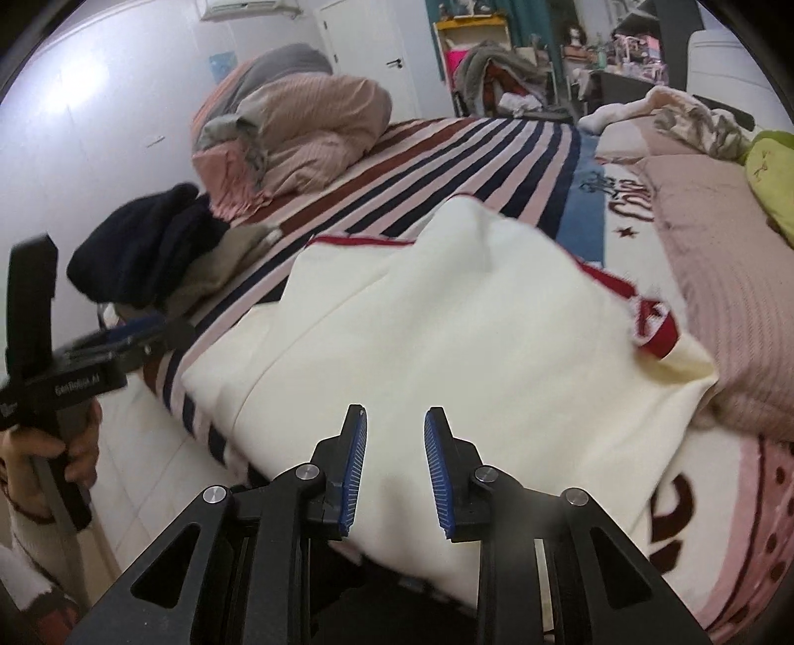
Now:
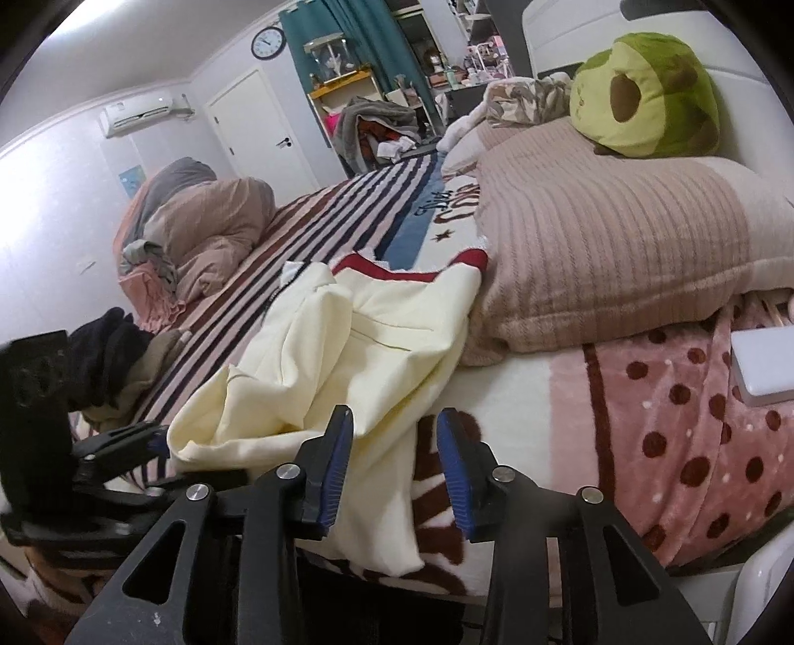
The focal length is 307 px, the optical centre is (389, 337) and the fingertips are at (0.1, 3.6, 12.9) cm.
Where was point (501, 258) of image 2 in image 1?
[752, 333]
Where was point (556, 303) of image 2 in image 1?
[771, 396]
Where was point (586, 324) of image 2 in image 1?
[774, 422]
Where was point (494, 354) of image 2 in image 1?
[710, 418]
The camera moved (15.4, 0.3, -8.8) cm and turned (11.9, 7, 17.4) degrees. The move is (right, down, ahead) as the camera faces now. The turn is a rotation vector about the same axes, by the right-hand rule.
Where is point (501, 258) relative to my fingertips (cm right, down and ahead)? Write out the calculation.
Same point in image 1: (752, 333)
Lens distortion: too large to triangulate
Estimated depth ≈ 22.5 cm
Right of the camera ≈ 8.8 cm
Down from the camera ≈ -6.3 cm
Offset = (right, down, depth) − fingertips = (8.8, -6.3, 22.5) − (0.1, 3.6, 12.9) = (8.7, -9.9, 9.6) cm
Would the fingertips close on that exact spot? no
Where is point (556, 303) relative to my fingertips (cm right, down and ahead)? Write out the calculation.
Same point in image 1: (771, 396)
Lens distortion: too large to triangulate
Estimated depth ≈ 19.7 cm
Right of the camera ≈ 12.0 cm
Down from the camera ≈ -2.5 cm
Offset = (right, down, depth) − fingertips = (12.0, -2.5, 19.7) − (0.1, 3.6, 12.9) = (11.9, -6.1, 6.8) cm
Would the fingertips close on that exact spot? no
